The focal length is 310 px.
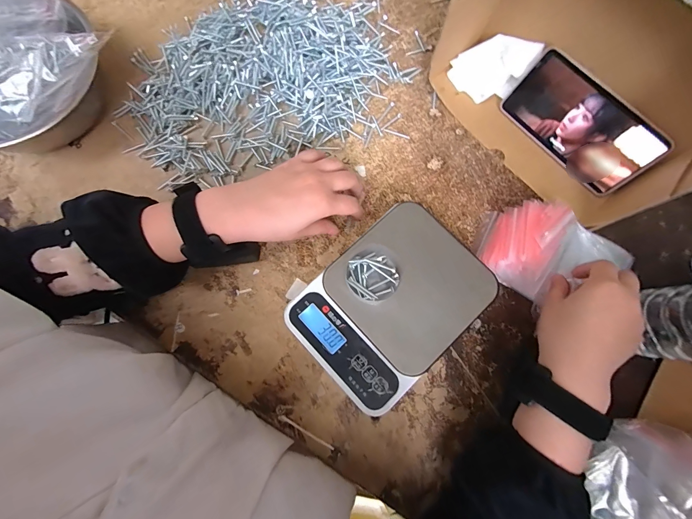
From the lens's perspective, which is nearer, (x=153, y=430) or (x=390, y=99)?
(x=153, y=430)

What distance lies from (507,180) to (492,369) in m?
0.223

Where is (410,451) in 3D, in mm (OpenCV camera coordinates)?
(66, 194, 314)

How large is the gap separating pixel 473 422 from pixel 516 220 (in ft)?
0.723

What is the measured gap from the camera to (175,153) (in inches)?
14.82

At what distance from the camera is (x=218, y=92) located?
1.282 ft

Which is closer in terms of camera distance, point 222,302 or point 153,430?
point 153,430

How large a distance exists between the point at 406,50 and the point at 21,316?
0.502m

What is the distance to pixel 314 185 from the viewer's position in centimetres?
29.3

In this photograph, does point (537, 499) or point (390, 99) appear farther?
point (390, 99)

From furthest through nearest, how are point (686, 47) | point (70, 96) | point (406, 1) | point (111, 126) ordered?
point (406, 1) → point (111, 126) → point (70, 96) → point (686, 47)

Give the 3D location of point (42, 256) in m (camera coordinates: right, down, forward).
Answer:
(-0.248, -0.002, 0.254)

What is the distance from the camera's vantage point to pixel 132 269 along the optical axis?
10.67 inches

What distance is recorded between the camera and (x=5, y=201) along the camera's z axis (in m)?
0.373

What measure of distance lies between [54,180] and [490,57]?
1.829ft

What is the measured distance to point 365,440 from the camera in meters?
0.317

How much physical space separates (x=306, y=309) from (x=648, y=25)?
423 mm

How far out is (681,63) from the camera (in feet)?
0.934

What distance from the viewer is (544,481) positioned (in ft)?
0.771

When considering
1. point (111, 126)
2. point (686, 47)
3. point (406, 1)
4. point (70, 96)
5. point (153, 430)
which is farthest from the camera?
point (406, 1)

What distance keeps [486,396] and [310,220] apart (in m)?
0.260

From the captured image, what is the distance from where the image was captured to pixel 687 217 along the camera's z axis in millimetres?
373

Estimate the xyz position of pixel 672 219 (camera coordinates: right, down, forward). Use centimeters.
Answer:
(39.1, -4.8, 37.2)
